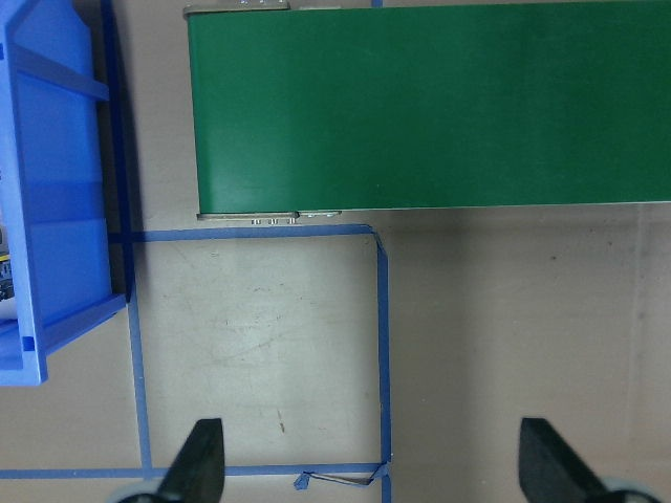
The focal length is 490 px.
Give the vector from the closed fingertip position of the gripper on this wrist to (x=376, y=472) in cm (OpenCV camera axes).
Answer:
(2.6, 16.0, 32.4)

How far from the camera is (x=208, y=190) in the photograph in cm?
38.0

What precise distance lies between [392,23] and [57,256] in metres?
0.308

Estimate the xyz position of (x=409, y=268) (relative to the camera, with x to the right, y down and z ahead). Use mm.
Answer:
(67, 14, 458)

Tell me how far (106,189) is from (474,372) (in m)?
0.389

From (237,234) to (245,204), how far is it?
0.080 metres

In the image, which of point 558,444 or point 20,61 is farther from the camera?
point 20,61

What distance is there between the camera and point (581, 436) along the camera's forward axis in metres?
0.479

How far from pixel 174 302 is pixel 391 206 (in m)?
0.231

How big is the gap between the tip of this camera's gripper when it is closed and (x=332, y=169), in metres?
0.251

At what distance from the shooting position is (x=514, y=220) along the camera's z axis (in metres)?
0.451

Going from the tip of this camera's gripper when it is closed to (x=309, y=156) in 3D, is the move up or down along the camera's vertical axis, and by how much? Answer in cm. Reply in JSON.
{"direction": "up", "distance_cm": 13.3}

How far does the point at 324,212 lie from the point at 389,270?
0.356 feet

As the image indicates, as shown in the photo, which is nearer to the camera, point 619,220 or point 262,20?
point 262,20

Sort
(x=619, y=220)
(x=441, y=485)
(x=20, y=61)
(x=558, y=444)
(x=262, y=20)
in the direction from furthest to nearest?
(x=441, y=485) > (x=619, y=220) > (x=262, y=20) > (x=20, y=61) > (x=558, y=444)

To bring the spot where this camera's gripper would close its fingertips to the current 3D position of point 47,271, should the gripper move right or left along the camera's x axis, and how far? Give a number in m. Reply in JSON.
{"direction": "left", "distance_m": 0.224}

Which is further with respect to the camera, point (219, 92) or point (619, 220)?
point (619, 220)

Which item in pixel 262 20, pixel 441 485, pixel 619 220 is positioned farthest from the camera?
pixel 441 485

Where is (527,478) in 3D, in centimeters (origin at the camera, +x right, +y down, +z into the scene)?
(5.4, 6.5, 14.0)

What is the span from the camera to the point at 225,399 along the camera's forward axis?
0.477 m

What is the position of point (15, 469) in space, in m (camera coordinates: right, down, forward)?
(-0.327, 0.219, 0.488)

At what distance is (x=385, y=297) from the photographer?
0.462 m

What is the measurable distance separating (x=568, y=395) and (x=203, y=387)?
1.168ft

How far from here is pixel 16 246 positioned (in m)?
0.319

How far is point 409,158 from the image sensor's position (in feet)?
1.237

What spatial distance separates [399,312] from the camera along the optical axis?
0.464 meters

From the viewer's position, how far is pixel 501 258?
0.456 metres
